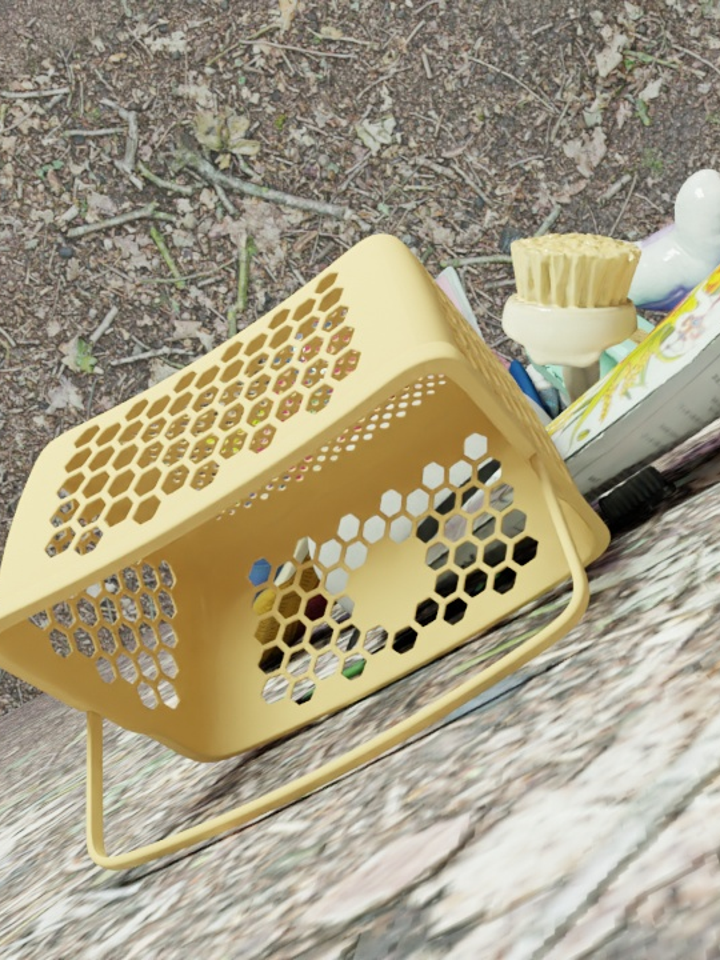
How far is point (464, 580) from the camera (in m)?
0.499
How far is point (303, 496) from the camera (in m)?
0.653
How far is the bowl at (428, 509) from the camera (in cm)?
59.2
